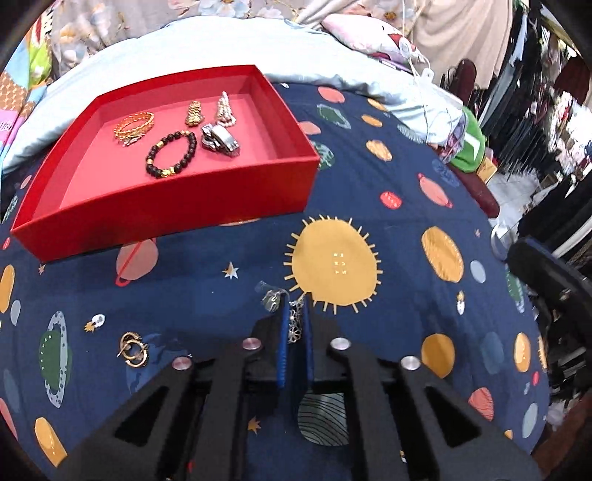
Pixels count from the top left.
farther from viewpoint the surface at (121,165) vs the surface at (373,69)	the surface at (373,69)
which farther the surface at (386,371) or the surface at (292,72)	the surface at (292,72)
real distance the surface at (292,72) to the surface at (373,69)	333 mm
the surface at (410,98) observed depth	396 mm
